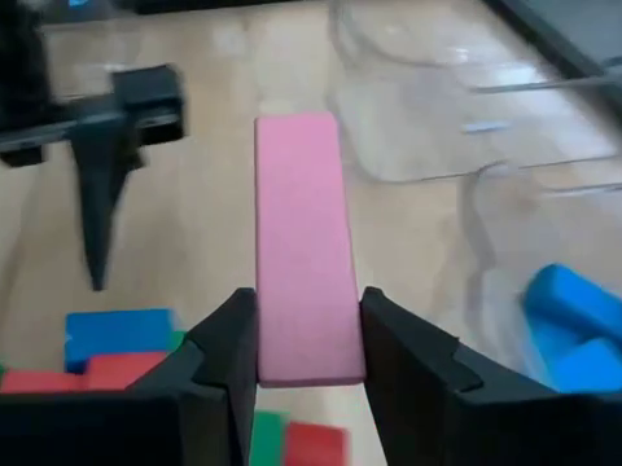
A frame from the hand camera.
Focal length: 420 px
Which has the larger distance to the camera, the long pink block near x=301, y=246 or the surface at x=385, y=236?

the surface at x=385, y=236

How far away from the viewer does the surface at x=515, y=62 sit?

470 millimetres

Which one is more in the foreground, the surface at x=423, y=33 or the surface at x=150, y=338?

the surface at x=150, y=338

For this image, determine the depth of the surface at x=548, y=201.

338 millimetres

Which is farther out, the surface at x=44, y=259 or the surface at x=345, y=102?

the surface at x=345, y=102

Checking: how far is the long pink block near x=301, y=246 from the surface at x=44, y=259?

248 millimetres

The surface at x=385, y=236 is how far from the surface at x=423, y=33?

321 millimetres

